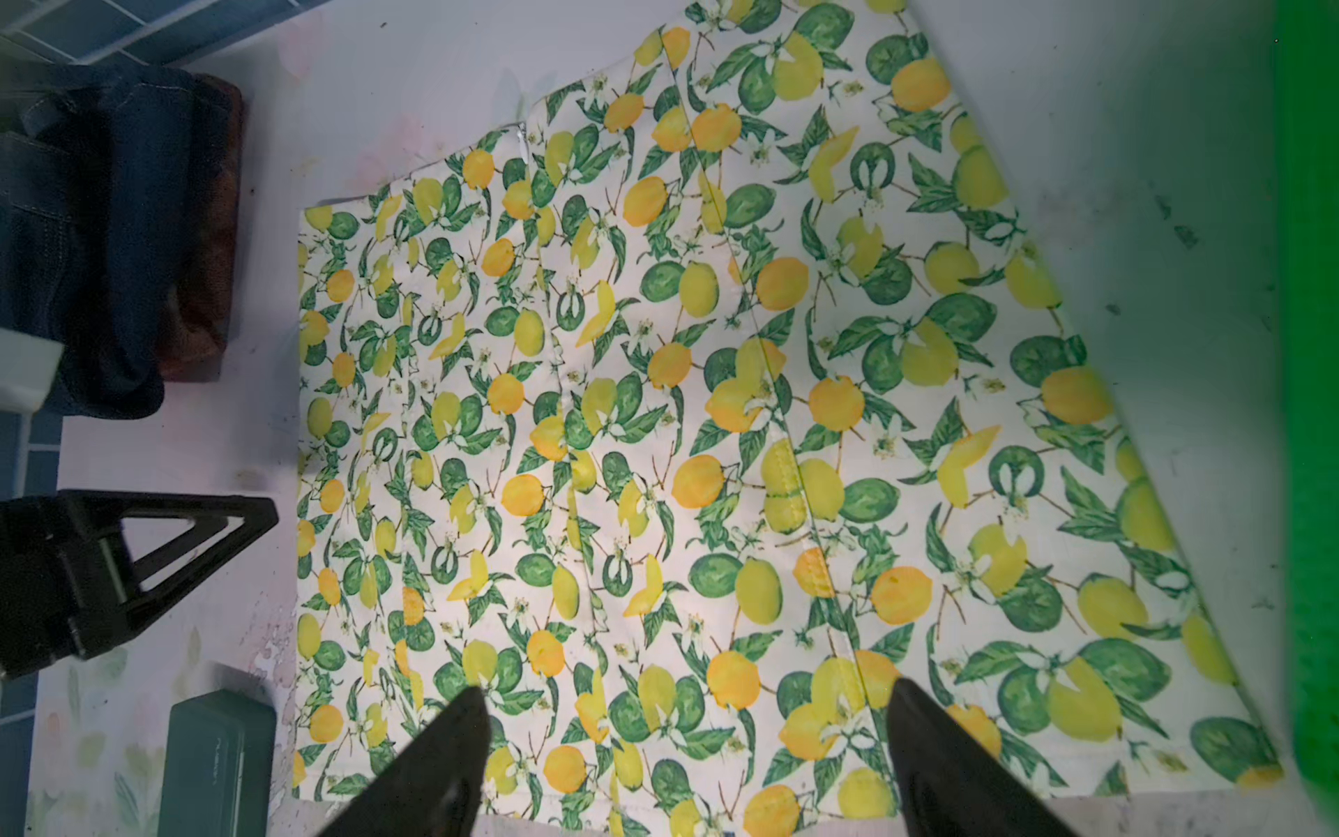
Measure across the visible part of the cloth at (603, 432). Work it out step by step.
Physical size ≈ 44.7 cm
Opposite edges: (301, 464), (1100, 380)
Apparent size = √((1100 - 301)² + (464 - 380)²) = 803 px
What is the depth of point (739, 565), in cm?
22.1
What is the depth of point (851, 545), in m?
0.206
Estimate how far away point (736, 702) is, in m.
0.218
